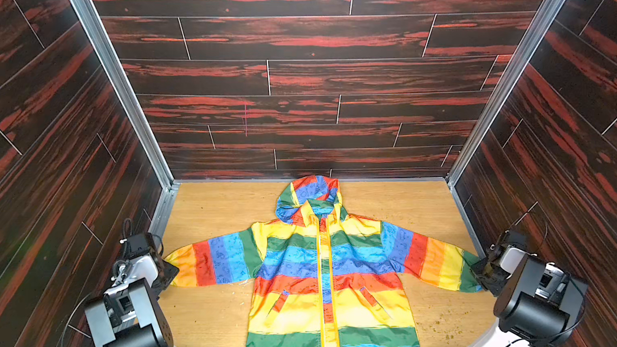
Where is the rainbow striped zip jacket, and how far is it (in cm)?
(323, 281), 94.4 cm
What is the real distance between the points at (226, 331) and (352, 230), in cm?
53.2
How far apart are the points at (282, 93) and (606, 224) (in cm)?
87.2
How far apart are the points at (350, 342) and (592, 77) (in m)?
0.855
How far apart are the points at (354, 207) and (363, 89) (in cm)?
42.4
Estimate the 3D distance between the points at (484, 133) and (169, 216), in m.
1.189
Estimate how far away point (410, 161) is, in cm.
118.5
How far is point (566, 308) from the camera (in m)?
0.477
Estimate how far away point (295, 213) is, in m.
1.089
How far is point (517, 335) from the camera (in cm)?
51.6
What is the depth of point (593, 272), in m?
0.666
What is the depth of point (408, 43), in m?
0.838
